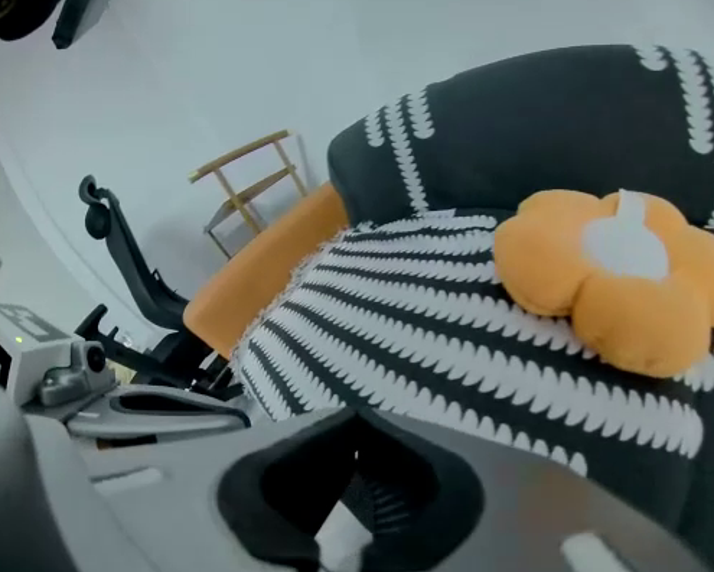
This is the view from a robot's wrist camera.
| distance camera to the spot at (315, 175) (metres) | 0.796 |
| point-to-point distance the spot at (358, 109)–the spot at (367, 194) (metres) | 0.253 |
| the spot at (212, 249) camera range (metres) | 1.136 |
